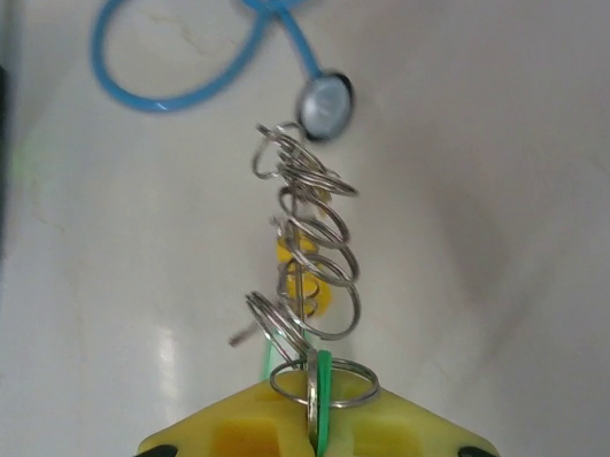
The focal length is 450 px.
[request] The surface at (x=607, y=442) from the surface at (x=103, y=278), distance?
A) 28 cm
B) 42 cm
[reply] A
[request] How far away does the surface at (x=479, y=263) sit from the point where this was shot?
A) 25 cm
B) 46 cm
[reply] A
[request] what is distance between the surface at (x=225, y=21) and the surface at (x=479, y=263)
A) 26 cm
B) 75 cm
C) 44 cm
[reply] A
[request] How much distance separates the camera from the surface at (x=607, y=442)?
A) 75 cm
B) 20 cm
C) 39 cm
D) 144 cm
[reply] B
